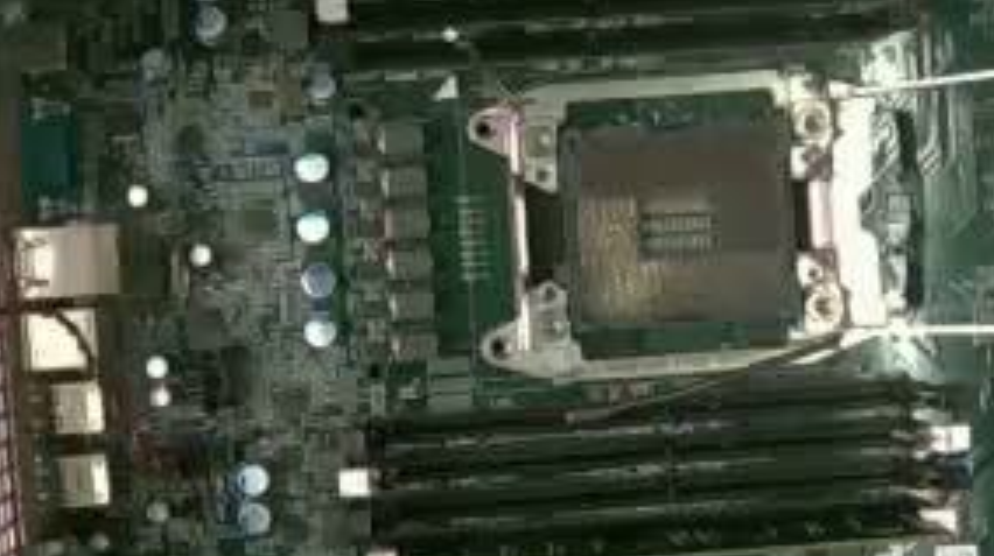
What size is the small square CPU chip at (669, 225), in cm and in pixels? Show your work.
Actual size ≈ 5.8 cm
Edge pixels: (568, 225), (792, 225)
Size in pixels = 792 − 568 = 224 px
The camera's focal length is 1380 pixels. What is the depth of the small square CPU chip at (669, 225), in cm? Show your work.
Distance from the camera = focal length × actual size / size in pixels = 1380 × 5.8 / 224 = 35.7 cm
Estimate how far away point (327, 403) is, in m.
0.355
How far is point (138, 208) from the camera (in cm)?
35.2
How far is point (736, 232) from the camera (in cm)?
35.4
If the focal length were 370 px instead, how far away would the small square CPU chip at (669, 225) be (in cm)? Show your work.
Distance from the camera = focal length × actual size / size in pixels = 370 × 5.8 / 224 = 9.6 cm
